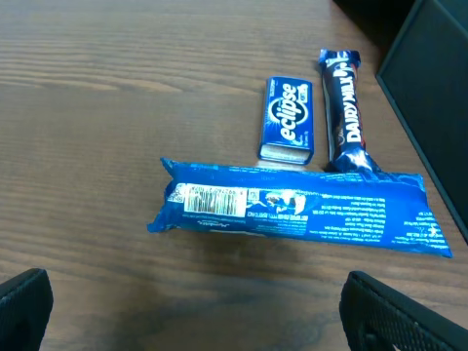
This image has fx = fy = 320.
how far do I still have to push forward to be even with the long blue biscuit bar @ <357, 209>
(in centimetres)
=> 8.6 centimetres.
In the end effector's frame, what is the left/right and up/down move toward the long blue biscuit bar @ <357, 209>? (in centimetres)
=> Right 9.6 centimetres, down 2.6 centimetres.
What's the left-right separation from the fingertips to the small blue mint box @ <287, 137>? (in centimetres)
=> Right 7.0 centimetres.
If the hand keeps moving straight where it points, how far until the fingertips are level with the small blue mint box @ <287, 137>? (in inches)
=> 6.0 inches.
